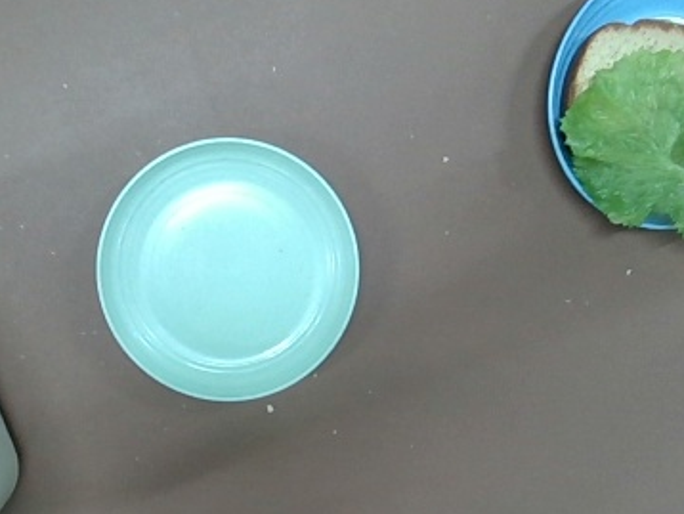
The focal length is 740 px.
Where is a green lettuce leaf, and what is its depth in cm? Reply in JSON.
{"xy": [635, 125], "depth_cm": 53.1}
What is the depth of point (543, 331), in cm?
60.8
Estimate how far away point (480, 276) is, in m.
0.596
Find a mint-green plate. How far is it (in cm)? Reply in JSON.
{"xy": [228, 247], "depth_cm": 57.4}
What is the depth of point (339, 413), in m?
0.614
